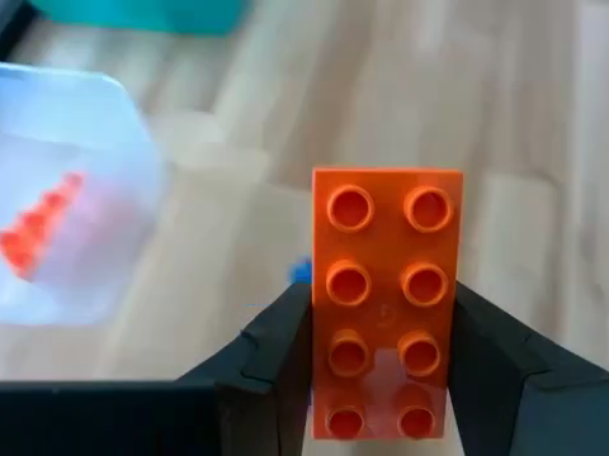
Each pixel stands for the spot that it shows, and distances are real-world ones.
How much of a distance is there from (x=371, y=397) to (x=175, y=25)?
30.3 cm

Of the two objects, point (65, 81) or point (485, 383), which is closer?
point (485, 383)

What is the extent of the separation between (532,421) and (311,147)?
0.216 m

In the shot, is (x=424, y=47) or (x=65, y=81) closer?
(x=65, y=81)

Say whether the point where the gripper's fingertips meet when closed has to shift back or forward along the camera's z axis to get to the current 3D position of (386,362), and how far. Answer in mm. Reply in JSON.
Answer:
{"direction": "back", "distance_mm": 21}

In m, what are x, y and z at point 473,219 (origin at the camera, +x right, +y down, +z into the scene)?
(0.093, -0.005, 0.219)

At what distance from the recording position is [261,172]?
257 millimetres

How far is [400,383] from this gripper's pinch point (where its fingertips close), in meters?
0.025

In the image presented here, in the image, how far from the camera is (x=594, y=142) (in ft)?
0.724

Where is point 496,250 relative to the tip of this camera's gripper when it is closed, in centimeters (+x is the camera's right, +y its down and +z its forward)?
(8.3, -0.8, 10.2)

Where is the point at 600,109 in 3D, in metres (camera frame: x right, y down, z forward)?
(0.175, -0.070, 0.227)

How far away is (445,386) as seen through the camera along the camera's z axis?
0.088 metres

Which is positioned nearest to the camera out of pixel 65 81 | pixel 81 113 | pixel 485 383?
pixel 485 383

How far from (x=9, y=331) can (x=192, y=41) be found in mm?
226

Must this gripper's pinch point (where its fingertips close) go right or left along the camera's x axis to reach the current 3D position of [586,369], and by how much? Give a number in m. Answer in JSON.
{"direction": "right", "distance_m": 0.025}

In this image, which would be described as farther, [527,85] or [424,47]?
[424,47]

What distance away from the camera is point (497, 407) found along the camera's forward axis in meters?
0.067

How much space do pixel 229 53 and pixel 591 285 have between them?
274mm

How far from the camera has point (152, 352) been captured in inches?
8.98

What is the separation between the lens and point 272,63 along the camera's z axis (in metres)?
0.290

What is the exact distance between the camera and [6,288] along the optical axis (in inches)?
10.22

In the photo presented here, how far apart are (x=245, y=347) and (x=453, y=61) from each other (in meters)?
0.255

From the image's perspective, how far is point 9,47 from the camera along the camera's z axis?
0.339 m

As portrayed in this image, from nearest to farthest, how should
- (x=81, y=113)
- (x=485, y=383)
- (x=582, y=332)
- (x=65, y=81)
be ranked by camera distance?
(x=485, y=383) → (x=582, y=332) → (x=65, y=81) → (x=81, y=113)

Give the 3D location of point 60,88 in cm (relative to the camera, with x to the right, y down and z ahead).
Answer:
(-13.2, -7.6, 23.4)

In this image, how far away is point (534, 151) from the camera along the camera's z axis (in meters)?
0.226

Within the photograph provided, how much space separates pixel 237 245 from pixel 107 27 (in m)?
0.224
